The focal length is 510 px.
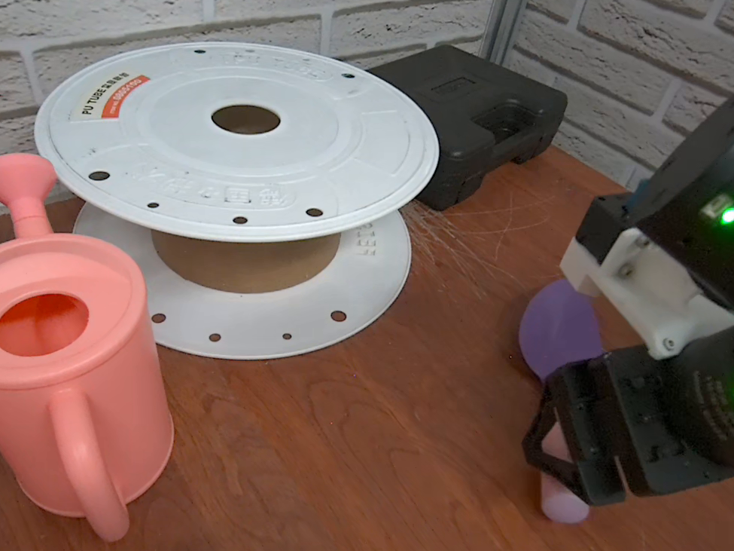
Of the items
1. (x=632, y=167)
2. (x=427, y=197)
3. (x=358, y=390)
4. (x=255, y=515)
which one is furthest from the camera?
(x=632, y=167)

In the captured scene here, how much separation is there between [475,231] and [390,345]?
178 millimetres

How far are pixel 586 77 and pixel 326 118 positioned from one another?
1.438ft

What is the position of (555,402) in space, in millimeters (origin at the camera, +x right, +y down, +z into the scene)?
(100, 67, 279)

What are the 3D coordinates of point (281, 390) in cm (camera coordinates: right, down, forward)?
(-6.2, 7.7, 34.7)

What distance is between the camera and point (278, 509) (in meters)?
0.285

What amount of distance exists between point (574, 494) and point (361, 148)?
0.855 feet

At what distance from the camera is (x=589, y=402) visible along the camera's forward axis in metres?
0.266

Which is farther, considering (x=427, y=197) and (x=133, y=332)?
(x=427, y=197)

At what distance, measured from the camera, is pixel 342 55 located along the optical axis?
63.7 cm

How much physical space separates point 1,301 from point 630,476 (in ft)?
0.979

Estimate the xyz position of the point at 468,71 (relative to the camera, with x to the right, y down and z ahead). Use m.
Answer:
(0.113, -0.214, 0.651)

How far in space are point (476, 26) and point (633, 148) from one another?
0.836 feet

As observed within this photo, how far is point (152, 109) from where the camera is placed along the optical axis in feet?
1.278

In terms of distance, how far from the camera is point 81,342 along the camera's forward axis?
206 mm

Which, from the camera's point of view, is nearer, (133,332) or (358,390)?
(133,332)

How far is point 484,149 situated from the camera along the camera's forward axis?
20.94 inches

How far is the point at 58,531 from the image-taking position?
0.250m

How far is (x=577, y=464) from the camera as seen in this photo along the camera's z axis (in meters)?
0.266

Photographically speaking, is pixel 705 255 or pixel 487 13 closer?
pixel 705 255

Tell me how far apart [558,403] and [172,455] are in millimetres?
228

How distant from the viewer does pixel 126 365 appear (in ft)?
0.725

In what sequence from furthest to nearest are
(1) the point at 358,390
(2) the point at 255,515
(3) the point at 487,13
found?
(3) the point at 487,13 → (1) the point at 358,390 → (2) the point at 255,515
